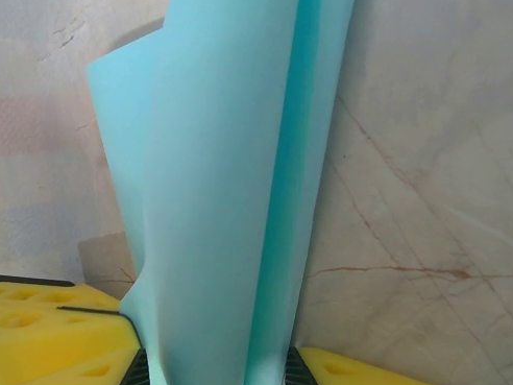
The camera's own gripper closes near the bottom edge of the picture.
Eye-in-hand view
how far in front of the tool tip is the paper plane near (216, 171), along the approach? 0.007m
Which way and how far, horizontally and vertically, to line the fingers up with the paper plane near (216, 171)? left 0.000m / up 0.045m
